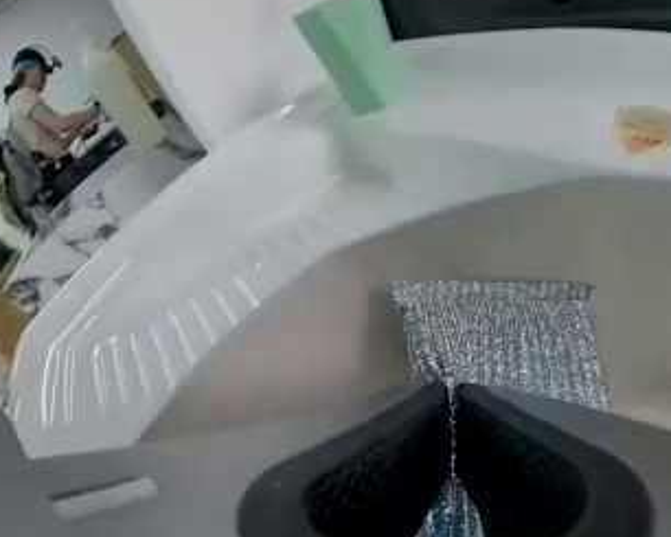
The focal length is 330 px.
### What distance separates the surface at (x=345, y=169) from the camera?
about 0.307 meters

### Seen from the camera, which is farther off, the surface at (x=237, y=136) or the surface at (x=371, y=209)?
the surface at (x=237, y=136)

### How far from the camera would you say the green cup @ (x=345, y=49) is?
about 0.221 meters

